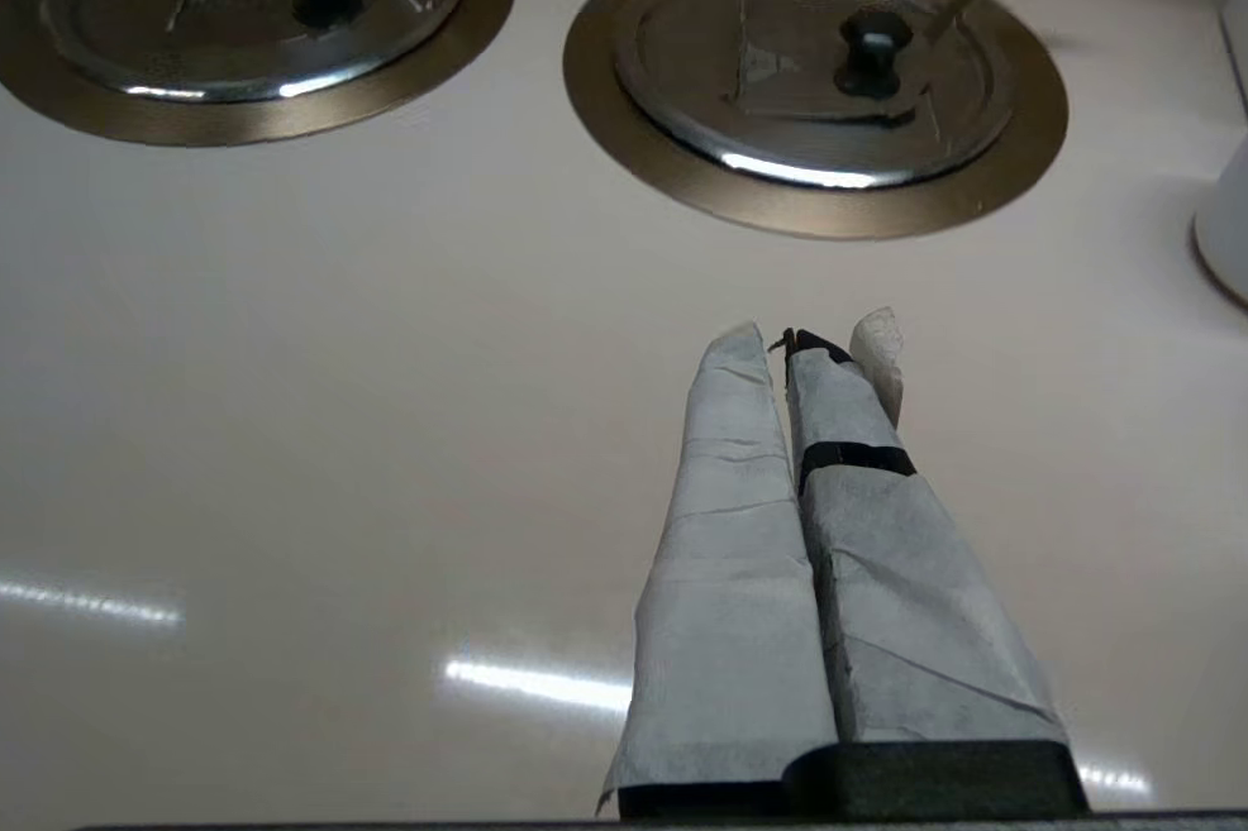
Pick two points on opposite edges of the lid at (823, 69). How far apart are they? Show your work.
True span ≈ 22.9 cm
Endpoints: (614, 45), (1010, 91)
Span in pixels = √((1010 − 614)² + (91 − 45)²) = 399 px
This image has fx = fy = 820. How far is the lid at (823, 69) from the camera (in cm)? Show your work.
Depth = focal length × true span / span in pixels = 820 × 22.9 / 399 = 47.1 cm
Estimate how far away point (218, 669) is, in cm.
27.2
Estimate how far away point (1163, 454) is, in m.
0.337
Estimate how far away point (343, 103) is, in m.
0.441
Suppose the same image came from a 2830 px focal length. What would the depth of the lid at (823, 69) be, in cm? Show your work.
Depth = focal length × true span / span in pixels = 2830 × 22.9 / 399 = 162.4 cm
